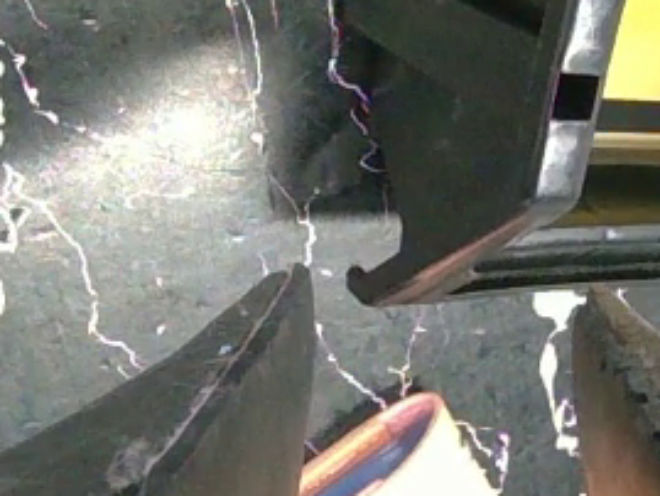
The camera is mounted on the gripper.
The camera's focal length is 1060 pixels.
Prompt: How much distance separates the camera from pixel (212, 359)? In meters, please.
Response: 0.111 m

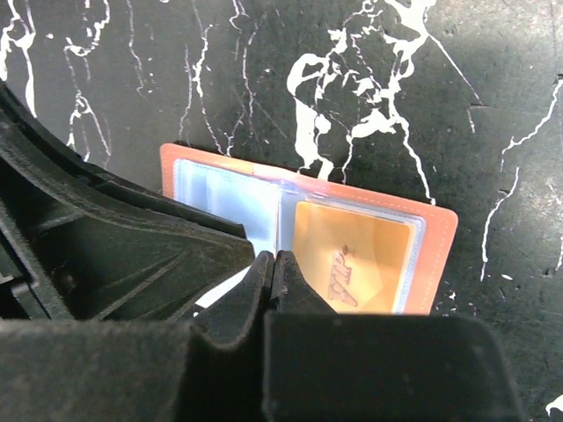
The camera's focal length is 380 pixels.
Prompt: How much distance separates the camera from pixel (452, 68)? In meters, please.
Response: 0.146 m

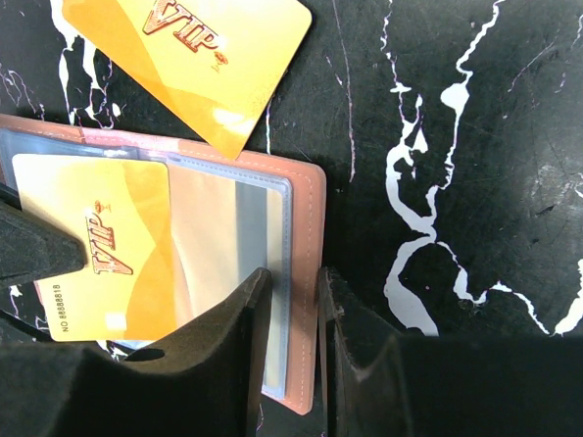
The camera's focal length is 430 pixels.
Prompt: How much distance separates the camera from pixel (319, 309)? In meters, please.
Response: 0.145 m

